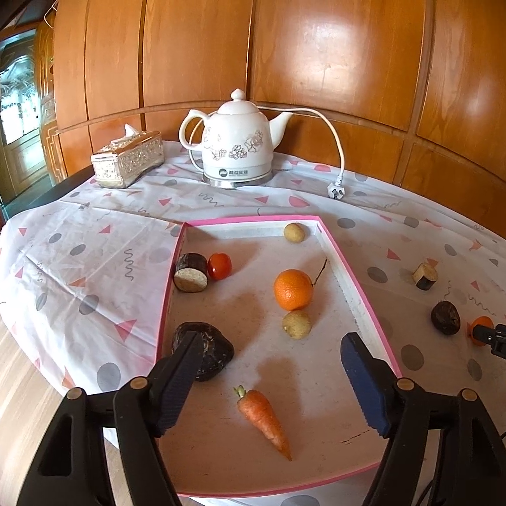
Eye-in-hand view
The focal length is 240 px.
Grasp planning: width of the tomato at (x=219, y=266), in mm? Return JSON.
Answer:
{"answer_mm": 26}
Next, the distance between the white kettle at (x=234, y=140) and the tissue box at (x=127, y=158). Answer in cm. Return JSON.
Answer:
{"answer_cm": 26.2}
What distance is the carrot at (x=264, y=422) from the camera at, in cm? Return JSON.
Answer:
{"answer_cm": 14.2}
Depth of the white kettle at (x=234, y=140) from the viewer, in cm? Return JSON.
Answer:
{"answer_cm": 38.1}
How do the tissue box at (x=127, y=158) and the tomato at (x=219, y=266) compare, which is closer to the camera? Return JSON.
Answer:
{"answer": "tomato"}
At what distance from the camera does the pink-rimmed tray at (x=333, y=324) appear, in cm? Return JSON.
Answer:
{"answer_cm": 22.4}
